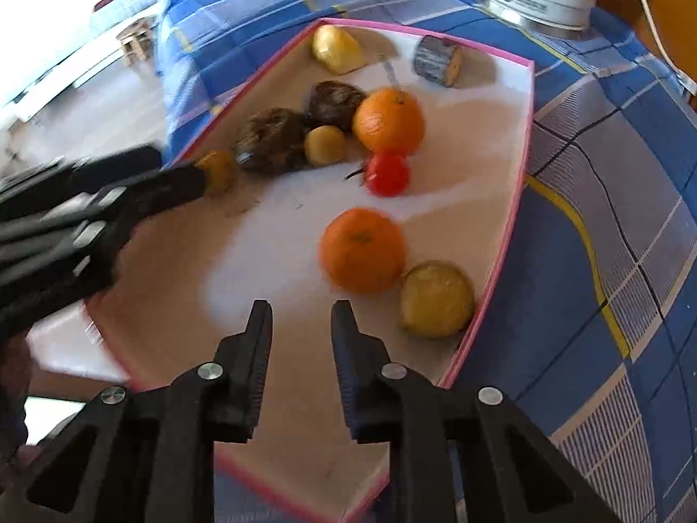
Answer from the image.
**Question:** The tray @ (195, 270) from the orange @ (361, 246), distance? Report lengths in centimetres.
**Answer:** 10.5 centimetres

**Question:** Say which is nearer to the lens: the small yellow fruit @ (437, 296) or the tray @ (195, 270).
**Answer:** the small yellow fruit

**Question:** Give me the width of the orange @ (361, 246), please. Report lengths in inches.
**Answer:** 1.5 inches

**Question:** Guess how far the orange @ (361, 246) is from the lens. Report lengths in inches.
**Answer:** 5.2 inches

